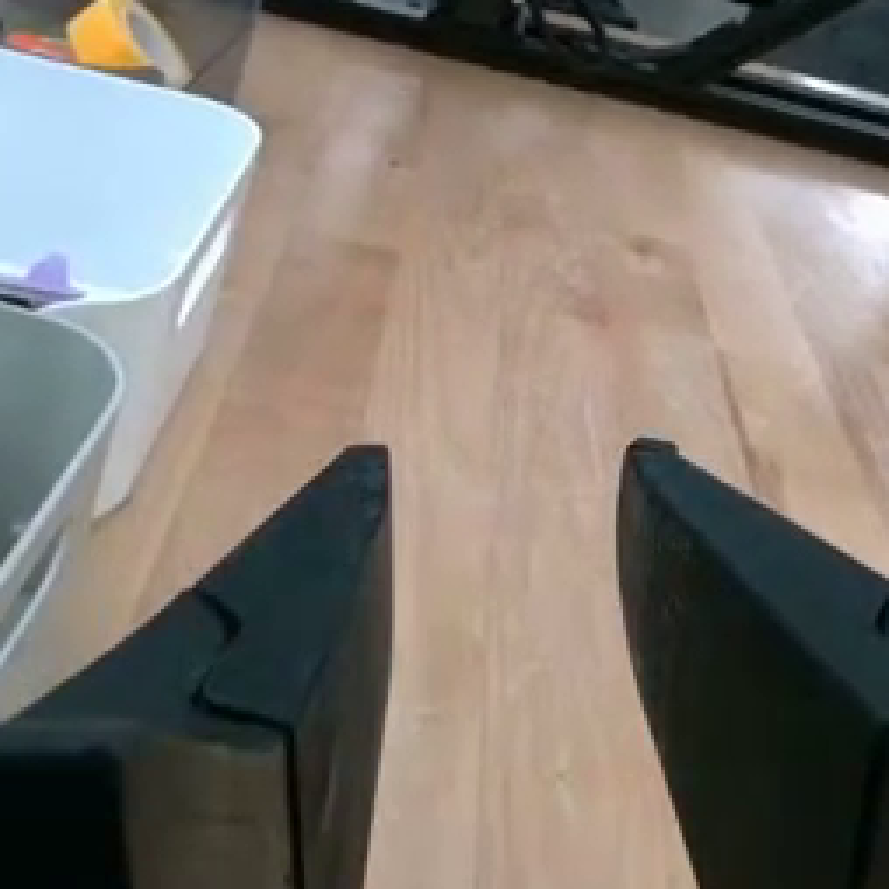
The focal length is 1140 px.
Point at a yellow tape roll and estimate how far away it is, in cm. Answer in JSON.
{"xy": [117, 33], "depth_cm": 50.2}
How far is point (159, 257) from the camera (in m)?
0.402
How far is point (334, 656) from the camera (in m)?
0.069
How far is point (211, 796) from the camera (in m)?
0.045
